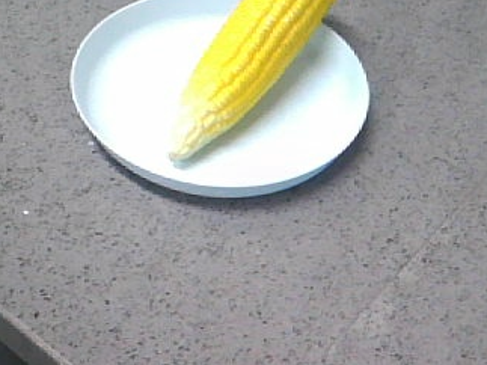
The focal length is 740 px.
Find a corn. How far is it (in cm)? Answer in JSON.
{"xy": [285, 3], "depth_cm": 45.3}
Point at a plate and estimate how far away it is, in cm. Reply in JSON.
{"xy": [134, 62], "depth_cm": 48.9}
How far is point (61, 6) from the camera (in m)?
0.524
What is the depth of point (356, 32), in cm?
53.9
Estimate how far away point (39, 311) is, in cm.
37.3
